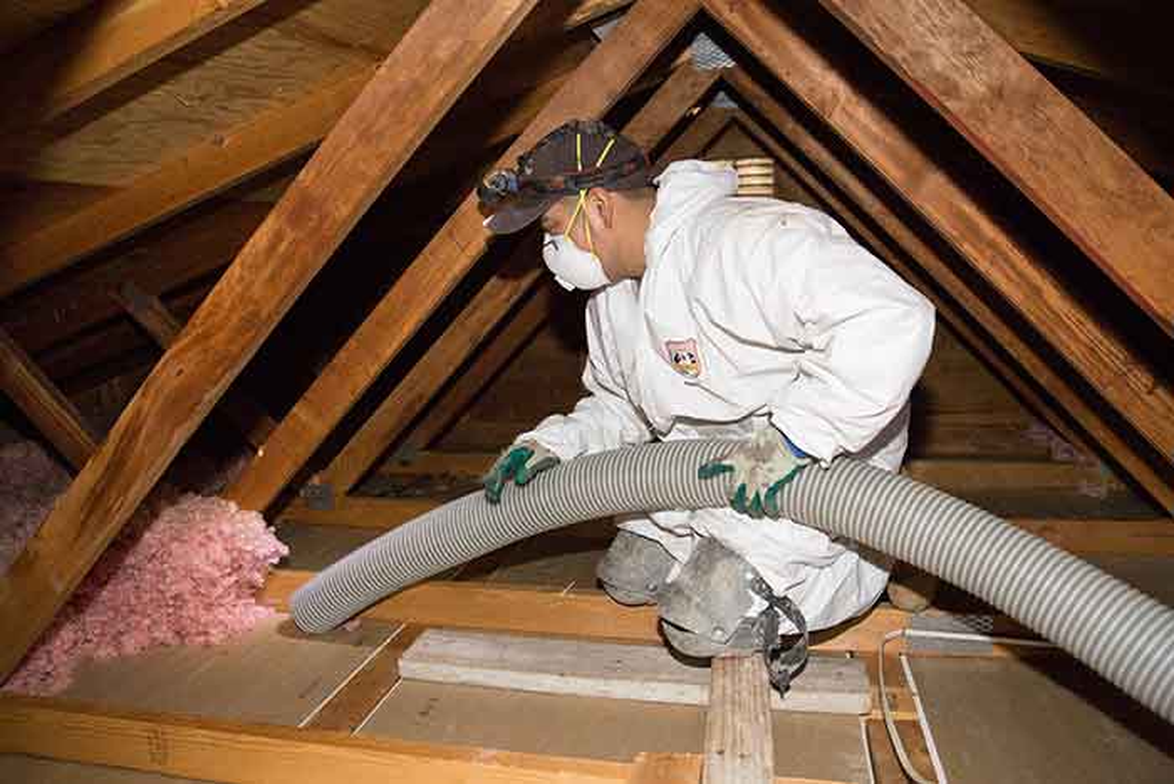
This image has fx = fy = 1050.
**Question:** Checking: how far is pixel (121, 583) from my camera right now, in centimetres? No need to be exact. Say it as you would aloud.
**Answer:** two hundred eleven centimetres

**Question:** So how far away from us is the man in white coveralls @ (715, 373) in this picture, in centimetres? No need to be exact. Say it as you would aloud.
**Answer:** one hundred seventy-two centimetres

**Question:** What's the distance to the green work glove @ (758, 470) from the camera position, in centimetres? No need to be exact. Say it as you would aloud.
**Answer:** one hundred fifty-eight centimetres

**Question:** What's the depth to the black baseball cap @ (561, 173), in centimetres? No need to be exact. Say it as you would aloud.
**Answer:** one hundred seventy-two centimetres

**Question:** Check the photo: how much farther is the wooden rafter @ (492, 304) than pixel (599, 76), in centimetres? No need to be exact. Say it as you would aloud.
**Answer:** forty-seven centimetres

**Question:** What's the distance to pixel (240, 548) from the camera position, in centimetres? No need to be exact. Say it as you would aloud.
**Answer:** two hundred seventeen centimetres

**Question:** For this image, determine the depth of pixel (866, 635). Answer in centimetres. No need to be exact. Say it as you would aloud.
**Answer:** one hundred ninety-one centimetres

